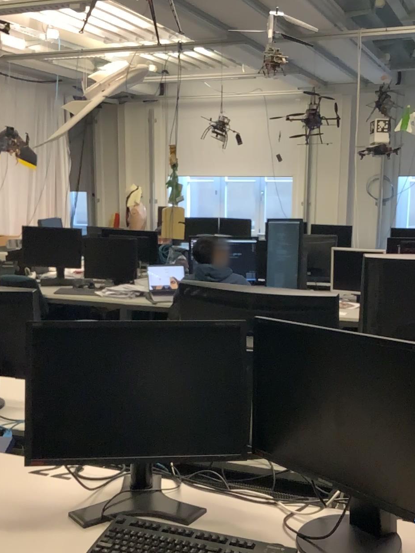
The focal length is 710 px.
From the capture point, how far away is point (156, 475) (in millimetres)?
2075

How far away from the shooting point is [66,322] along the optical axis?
183cm

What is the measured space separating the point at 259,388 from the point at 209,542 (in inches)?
15.5

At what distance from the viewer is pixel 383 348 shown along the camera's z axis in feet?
4.82

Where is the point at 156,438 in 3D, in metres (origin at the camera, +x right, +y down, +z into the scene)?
(-0.13, 0.41, 1.77)

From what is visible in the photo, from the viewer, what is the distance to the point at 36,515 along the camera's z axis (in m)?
1.80

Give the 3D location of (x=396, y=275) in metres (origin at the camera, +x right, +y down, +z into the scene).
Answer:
(0.57, 0.00, 2.14)

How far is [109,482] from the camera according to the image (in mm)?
2020

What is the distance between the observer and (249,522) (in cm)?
175

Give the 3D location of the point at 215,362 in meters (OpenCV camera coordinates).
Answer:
(0.02, 0.22, 1.81)

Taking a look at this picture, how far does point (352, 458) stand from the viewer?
1534mm

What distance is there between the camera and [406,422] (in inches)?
55.6

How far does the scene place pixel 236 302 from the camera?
7.52ft
